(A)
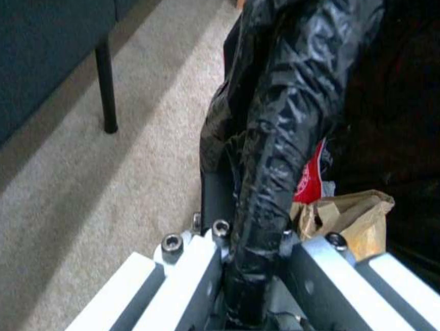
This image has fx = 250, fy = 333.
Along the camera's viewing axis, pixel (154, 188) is 480 millimeters out.
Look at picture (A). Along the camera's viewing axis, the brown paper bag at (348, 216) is 234 millimeters out.
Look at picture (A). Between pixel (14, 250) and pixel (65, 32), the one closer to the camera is pixel (65, 32).
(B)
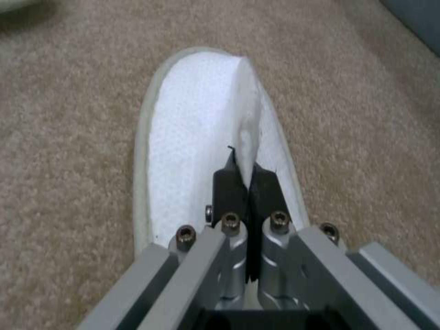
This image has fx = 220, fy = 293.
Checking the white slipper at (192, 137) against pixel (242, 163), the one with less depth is pixel (242, 163).
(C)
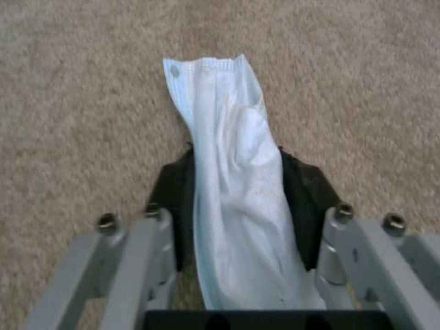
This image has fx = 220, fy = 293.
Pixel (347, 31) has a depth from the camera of 208 millimeters.
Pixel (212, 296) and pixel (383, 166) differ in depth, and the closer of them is pixel (212, 296).
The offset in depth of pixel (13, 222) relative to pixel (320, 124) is -45 millimeters.
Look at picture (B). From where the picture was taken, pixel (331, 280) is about 64 millimeters away.
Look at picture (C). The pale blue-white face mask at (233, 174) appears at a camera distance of 117 millimeters.
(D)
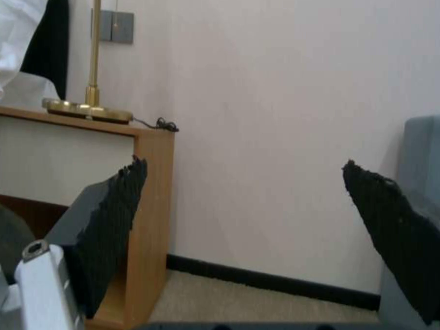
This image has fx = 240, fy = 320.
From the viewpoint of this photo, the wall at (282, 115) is 916 millimeters away.
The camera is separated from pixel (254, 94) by 924 millimeters.
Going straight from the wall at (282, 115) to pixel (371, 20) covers 422 millimeters.
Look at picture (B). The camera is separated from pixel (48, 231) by 123 millimeters.
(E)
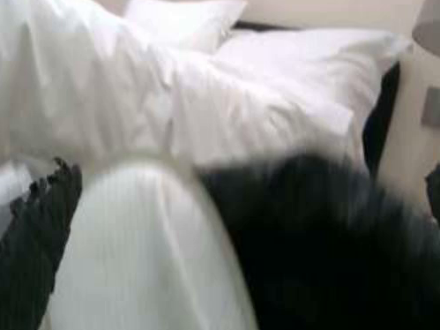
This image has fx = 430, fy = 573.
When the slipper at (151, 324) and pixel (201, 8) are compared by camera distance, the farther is pixel (201, 8).
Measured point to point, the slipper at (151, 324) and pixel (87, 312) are 30 millimeters apart.
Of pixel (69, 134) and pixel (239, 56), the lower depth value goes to pixel (69, 134).
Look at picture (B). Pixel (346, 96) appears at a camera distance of 247 millimeters.
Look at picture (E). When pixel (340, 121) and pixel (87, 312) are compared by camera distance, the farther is pixel (340, 121).
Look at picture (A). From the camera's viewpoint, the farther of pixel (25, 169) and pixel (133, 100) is pixel (133, 100).
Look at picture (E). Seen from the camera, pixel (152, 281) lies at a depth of 208 millimeters.
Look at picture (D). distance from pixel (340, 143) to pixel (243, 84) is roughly 412 millimeters
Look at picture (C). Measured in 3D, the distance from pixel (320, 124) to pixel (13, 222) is 181 millimeters.
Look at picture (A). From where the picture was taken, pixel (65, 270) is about 375 millimeters away.
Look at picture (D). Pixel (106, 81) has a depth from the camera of 969 millimeters.
